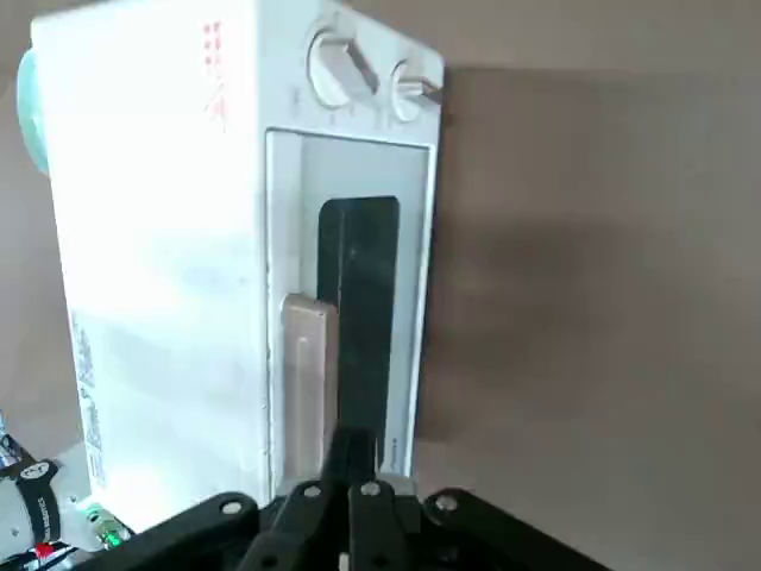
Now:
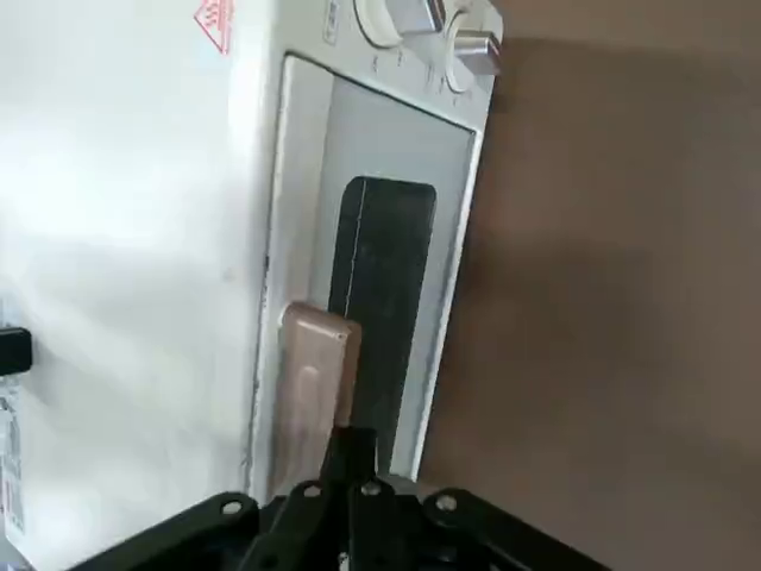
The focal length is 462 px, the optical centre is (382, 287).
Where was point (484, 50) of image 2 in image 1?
[420, 91]
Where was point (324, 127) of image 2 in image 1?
[298, 172]
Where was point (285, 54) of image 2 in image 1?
[266, 131]
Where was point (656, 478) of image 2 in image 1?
[598, 412]
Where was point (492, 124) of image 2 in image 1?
[445, 136]
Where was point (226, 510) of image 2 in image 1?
on the gripper
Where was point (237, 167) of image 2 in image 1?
[242, 207]
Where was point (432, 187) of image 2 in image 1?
[394, 197]
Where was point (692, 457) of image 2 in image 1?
[622, 392]
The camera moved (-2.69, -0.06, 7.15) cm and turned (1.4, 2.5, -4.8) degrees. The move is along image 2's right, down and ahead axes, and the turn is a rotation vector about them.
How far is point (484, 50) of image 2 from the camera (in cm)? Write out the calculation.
In image 1: (420, 91)
Lens distortion: small
Corrected for the turn = (420, 91) rotated by (-1.4, -2.5, 4.8) degrees = (415, 108)
Disparity in x = 415 − 484 = -69 px
Pixels from centre = 415 − 382 = 33 px
Depth = (focal length × move right − pixels from centre × move ahead) / disparity = (462 × (-2.69) − 33 × 7.15) / (-69) = (-1242.78 − 235.95) / (-69) = -1478.73 / (-69) = 21.4 cm
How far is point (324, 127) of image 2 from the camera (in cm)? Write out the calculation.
In image 1: (298, 172)
Lens distortion: small
Corrected for the turn = (298, 172) rotated by (-1.4, -2.5, 4.8) degrees = (287, 176)
Disparity in y = 176 − 127 = 49 px
Pixels from centre = 176 − 287 = -111 px
Depth = (focal length × move down − pixels from centre × move ahead) / disparity = (462 × (-0.06) − (-111) × 7.15) / 49 = (-27.72 − (-793.65)) / 49 = 765.93 / 49 = 15.6 cm
